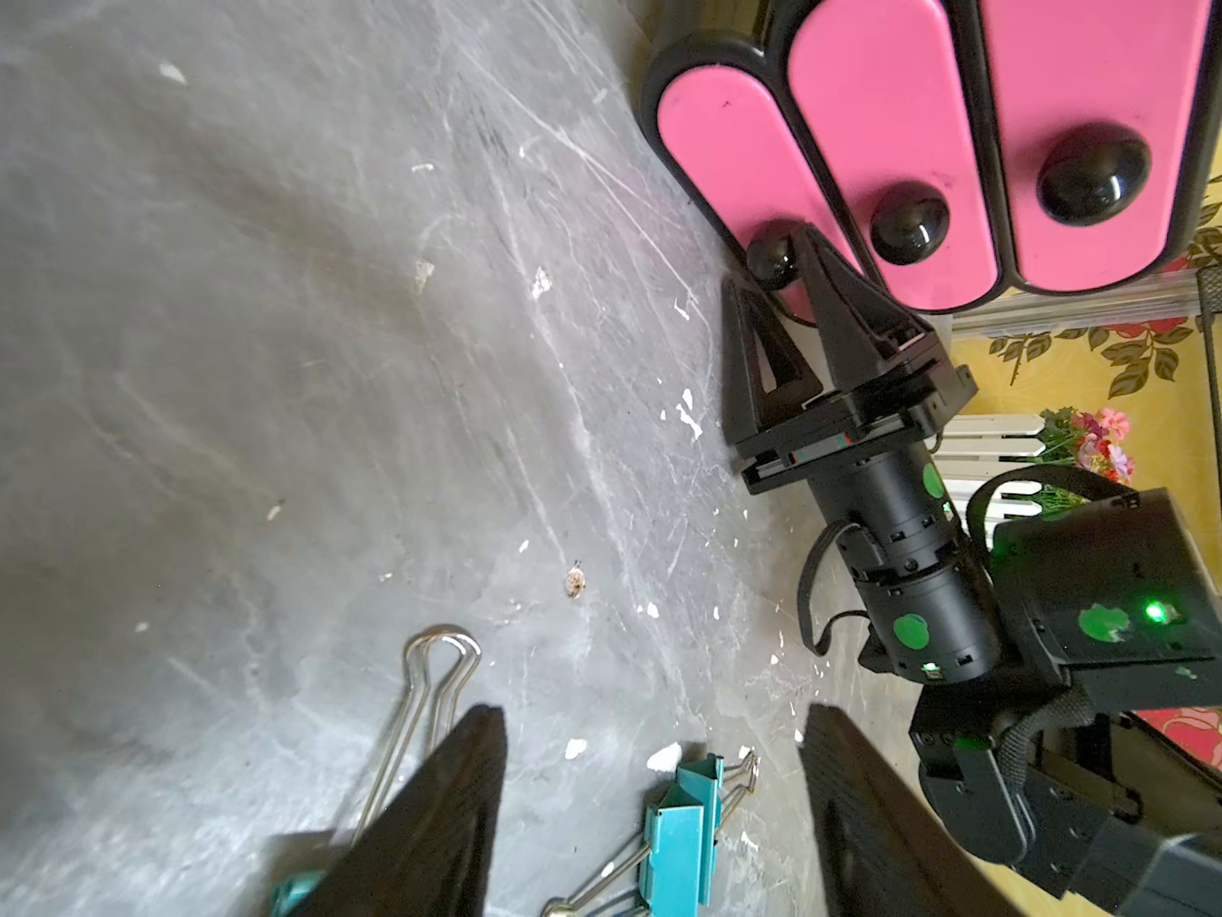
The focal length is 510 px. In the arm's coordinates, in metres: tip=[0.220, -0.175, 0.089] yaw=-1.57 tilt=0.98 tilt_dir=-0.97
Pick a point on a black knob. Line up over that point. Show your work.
Black knob: pixel (1094, 176)
Going straight down, the gripper lands at: (420, 634)
Gap right in the image ≈ 0.152 m
Gap up in the image ≈ 0.135 m
Image right, in the arm's axes = (cos(yaw), sin(yaw)) = (cos(-1.57), sin(-1.57)) = (0.001, -1.000)
Image up, in the arm's axes = (-sin(yaw), cos(yaw)) = (1.000, 0.001)
Move = gap right × image right + gap up × image up = 0.152 × (0.001, -1.000) + 0.135 × (1.000, 0.001) = (0.135, -0.152) m
Goal = tip + move = (0.220, -0.175) + (0.135, -0.152) = (0.355, -0.327) m
Length of the move = √(0.135² + (-0.152)²) = 0.203 m
Lined up before moving (within 0.02 m)? 0.203 ≥ 0.02, so no
